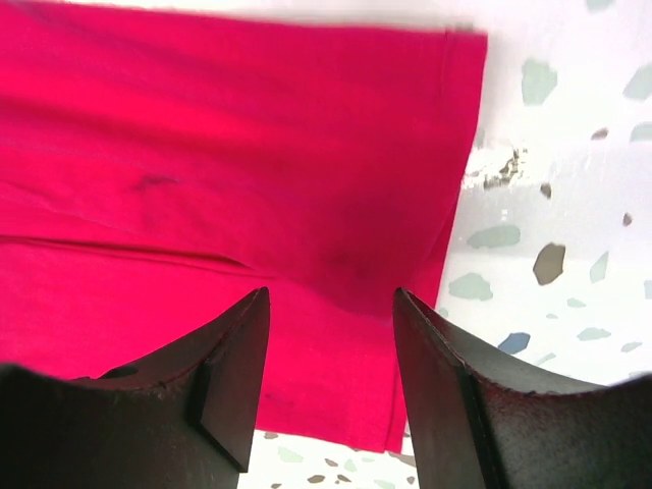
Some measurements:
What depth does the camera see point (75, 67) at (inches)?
approx. 5.8 inches
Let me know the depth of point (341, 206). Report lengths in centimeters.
approx. 15.9 centimeters
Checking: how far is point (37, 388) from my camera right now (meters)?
approx. 0.038 meters
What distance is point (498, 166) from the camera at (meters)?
approx. 0.151 meters
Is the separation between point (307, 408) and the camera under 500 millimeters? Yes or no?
yes
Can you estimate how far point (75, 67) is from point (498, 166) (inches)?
approx. 6.4 inches
